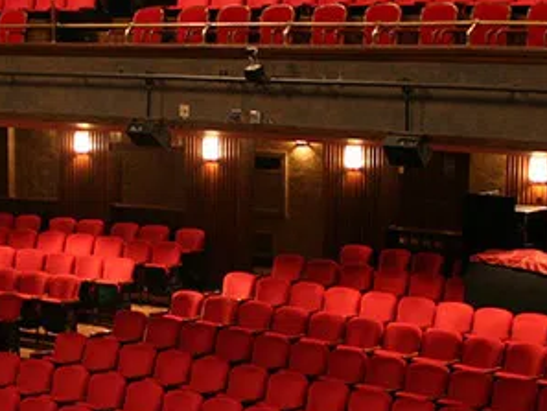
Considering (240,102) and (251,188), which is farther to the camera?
(251,188)

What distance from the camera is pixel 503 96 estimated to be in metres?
9.44

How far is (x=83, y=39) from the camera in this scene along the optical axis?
13.1m

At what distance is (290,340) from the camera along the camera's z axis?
1008cm

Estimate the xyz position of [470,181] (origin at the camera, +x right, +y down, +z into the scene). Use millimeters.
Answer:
(1765, -213, 13529)

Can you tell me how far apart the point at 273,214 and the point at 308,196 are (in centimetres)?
42

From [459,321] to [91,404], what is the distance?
9.31ft

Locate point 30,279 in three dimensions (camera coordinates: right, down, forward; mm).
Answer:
(-2063, 625, 12506)

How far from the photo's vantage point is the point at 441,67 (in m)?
9.74

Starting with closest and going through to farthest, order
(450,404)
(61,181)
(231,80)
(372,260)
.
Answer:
(450,404)
(231,80)
(372,260)
(61,181)

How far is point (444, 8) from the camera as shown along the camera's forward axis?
10.2 m

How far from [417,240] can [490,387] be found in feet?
14.9

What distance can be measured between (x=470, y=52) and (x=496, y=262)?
85.4 inches

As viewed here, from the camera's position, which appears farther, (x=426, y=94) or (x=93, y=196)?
(x=93, y=196)

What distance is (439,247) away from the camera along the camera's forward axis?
1331 centimetres

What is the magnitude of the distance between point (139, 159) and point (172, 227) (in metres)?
0.95

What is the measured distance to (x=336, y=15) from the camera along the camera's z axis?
10925 millimetres

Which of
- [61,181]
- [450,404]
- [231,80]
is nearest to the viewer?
[450,404]

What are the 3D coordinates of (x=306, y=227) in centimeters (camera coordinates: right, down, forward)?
(32, 22, 1466)

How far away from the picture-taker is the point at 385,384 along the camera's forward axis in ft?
30.6

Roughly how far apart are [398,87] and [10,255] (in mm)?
5100

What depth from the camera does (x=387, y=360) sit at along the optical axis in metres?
9.38
